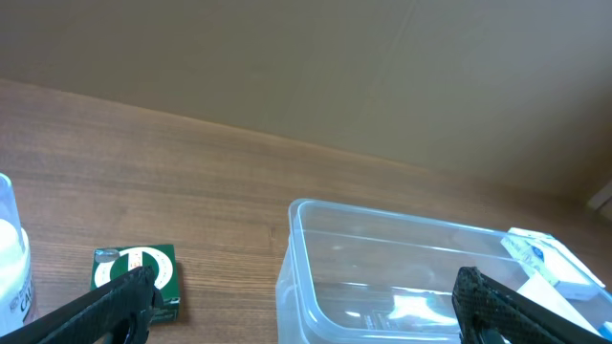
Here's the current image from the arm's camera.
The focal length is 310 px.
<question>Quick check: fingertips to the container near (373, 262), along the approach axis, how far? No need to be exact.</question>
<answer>19 cm.</answer>
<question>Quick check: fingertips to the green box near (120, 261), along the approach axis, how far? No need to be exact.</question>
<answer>13 cm.</answer>
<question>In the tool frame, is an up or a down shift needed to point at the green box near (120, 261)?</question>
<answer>Down.</answer>
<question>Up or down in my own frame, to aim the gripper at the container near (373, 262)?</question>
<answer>Down.</answer>
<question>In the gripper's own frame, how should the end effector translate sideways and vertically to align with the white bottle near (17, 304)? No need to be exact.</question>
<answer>14 cm to the left, then 6 cm down.</answer>
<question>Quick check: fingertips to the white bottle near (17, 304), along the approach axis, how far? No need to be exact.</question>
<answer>4 cm.</answer>
